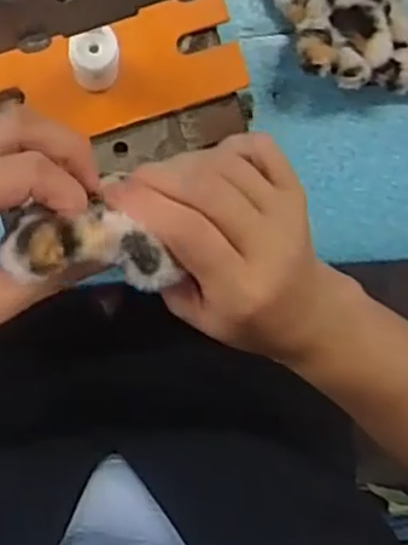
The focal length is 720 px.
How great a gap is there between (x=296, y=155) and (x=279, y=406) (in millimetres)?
171

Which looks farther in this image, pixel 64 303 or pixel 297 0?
pixel 64 303

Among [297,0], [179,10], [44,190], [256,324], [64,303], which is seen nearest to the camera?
[44,190]

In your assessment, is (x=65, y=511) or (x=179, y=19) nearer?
(x=65, y=511)

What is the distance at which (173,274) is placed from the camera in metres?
0.313

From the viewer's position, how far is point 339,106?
478 mm

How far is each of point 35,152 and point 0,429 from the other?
30.4cm

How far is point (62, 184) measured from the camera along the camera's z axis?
0.986 feet

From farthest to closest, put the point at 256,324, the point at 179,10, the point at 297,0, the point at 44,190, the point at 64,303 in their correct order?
1. the point at 64,303
2. the point at 297,0
3. the point at 179,10
4. the point at 256,324
5. the point at 44,190

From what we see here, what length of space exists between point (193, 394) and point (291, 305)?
0.196 meters

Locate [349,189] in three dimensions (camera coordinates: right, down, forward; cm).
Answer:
(9.5, -5.5, 48.0)

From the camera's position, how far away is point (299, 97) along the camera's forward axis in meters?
0.470

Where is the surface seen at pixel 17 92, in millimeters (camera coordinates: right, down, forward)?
(-107, -103, 403)

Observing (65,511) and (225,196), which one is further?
(65,511)

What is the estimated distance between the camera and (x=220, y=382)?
52.4 centimetres

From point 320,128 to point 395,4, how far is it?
0.291 ft

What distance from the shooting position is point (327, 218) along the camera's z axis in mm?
480

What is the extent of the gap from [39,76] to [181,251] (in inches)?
6.34

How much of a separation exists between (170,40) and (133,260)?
16.6 cm

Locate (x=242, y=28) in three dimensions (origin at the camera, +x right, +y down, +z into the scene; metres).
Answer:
(0.025, -0.157, 0.459)

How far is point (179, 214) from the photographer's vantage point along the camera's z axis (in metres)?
0.307

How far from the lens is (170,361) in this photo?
1.752ft

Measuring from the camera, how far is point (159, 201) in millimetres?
309
